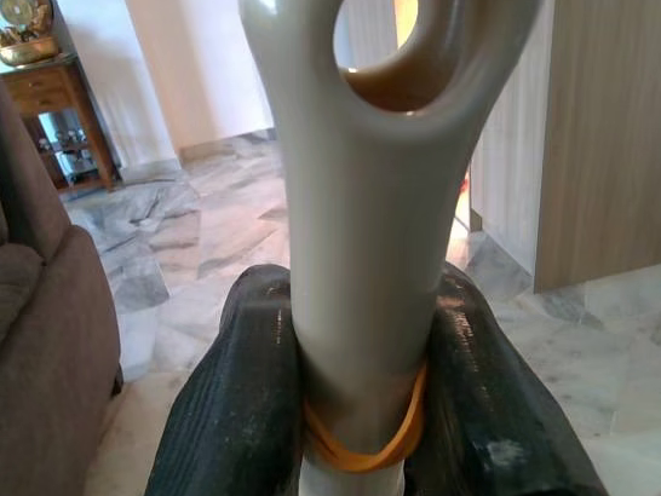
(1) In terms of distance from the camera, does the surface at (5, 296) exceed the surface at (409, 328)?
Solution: yes
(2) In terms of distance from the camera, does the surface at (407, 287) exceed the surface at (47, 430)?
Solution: no
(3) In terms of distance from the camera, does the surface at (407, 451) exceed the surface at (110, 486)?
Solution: no
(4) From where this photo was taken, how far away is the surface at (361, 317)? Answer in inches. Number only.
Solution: 2.4
